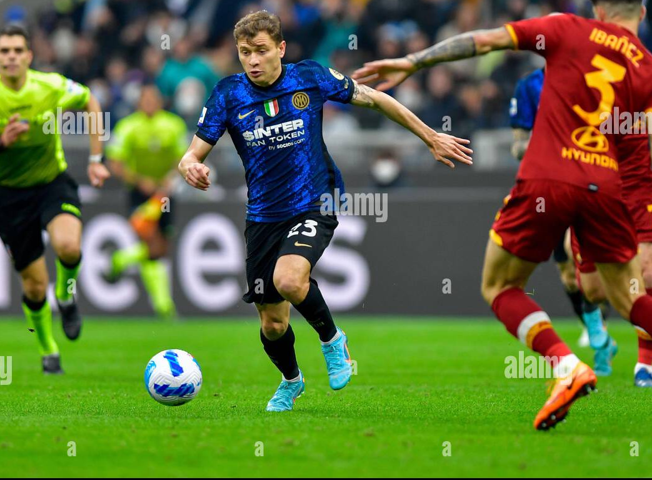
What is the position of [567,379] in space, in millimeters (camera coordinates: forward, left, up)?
(6574, -1287, -742)

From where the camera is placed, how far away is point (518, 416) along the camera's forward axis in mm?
7644

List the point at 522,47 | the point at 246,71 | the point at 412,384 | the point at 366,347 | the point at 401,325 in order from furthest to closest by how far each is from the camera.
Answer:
the point at 401,325
the point at 366,347
the point at 412,384
the point at 246,71
the point at 522,47

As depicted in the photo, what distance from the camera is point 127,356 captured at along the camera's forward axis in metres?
12.5

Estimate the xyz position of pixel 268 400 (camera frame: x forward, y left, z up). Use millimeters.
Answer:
(8711, 403, -1126)

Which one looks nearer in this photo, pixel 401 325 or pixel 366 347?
pixel 366 347

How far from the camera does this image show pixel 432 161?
701 inches

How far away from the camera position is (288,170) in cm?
801

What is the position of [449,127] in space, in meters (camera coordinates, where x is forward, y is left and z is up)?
(17.83, -1.78, 1.61)

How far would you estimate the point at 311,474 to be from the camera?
18.8 ft

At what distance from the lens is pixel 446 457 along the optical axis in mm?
6083

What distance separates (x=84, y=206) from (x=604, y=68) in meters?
11.6

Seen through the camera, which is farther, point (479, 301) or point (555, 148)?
point (479, 301)

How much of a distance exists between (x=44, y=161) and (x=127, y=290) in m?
6.51

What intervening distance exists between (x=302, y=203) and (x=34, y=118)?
13.2 feet

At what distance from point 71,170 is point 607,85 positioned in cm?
1298

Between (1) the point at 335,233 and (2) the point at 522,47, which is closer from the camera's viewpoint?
(2) the point at 522,47

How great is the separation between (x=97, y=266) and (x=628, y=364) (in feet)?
27.7

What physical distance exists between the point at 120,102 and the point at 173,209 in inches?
164

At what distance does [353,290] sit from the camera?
16.5 meters

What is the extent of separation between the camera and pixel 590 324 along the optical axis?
10.4 m

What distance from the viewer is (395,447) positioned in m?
6.41

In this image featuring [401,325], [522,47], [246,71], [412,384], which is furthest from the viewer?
[401,325]
